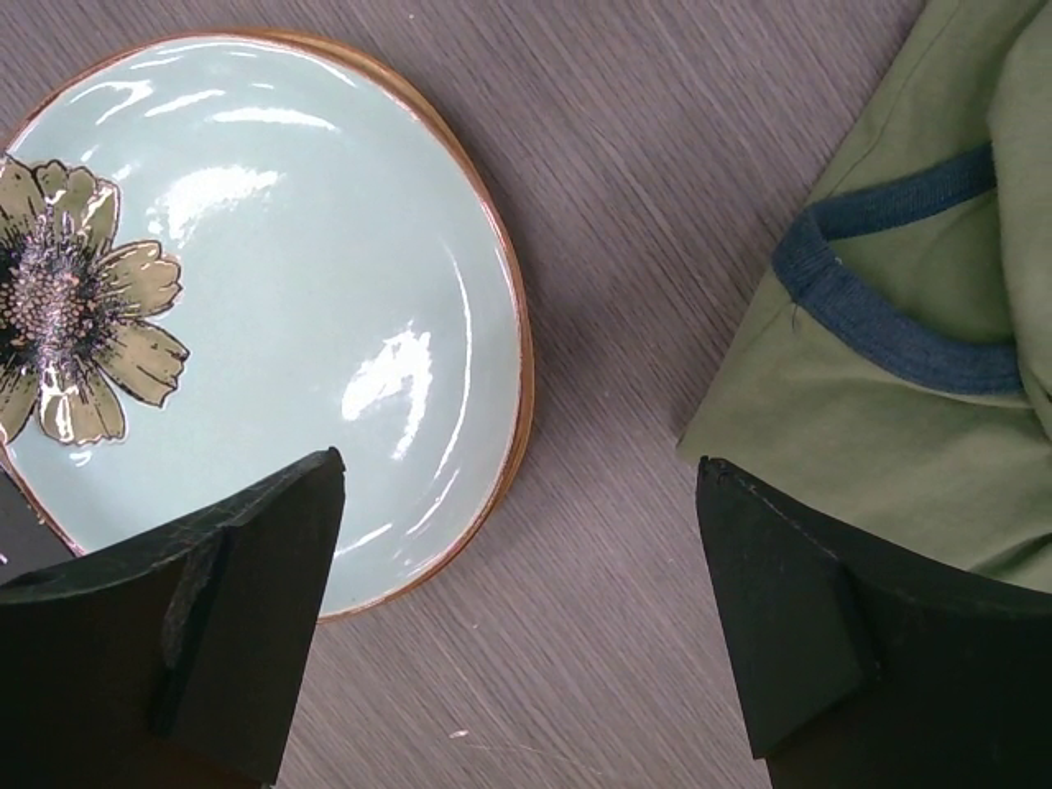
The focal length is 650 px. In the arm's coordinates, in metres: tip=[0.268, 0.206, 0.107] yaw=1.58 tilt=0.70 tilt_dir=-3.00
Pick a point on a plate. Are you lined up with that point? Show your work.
Plate: at (260, 272)
Going straight down, the gripper lands at: (546, 398)
Offset right in the image ~ -0.097 m
Offset up in the image ~ 0.045 m
Image right, in the arm's axes = (cos(yaw), sin(yaw)) = (cos(1.58), sin(1.58)) = (-0.009, 1.000)
Image up, in the arm's axes = (-sin(yaw), cos(yaw)) = (-1.000, -0.009)
Move = offset right * image right + offset up * image up = -0.097 * (-0.009, 1.000) + 0.045 * (-1.000, -0.009) = (-0.044, -0.097) m
Goal = tip + move = (0.268, 0.206) + (-0.044, -0.097) = (0.224, 0.109) m
Distance to move = sqrt((-0.044)**2 + (-0.097)**2) = 0.107 m
Lined up (within 0.02 m)? 0.107 >= 0.02, so no
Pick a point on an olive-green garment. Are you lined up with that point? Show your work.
Olive-green garment: at (878, 406)
Going straight down, the gripper lands at: (546, 398)
Offset right in the image ~ 0.108 m
Offset up in the image ~ 0.005 m
Image right, in the arm's axes = (cos(yaw), sin(yaw)) = (cos(1.58), sin(1.58)) = (-0.009, 1.000)
Image up, in the arm's axes = (-sin(yaw), cos(yaw)) = (-1.000, -0.009)
Move = offset right * image right + offset up * image up = 0.108 * (-0.009, 1.000) + 0.005 * (-1.000, -0.009) = (-0.006, 0.108) m
Goal = tip + move = (0.268, 0.206) + (-0.006, 0.108) = (0.262, 0.314) m
Distance to move = sqrt((-0.006)**2 + 0.108**2) = 0.108 m
Lined up (within 0.02 m)? 0.108 >= 0.02, so no
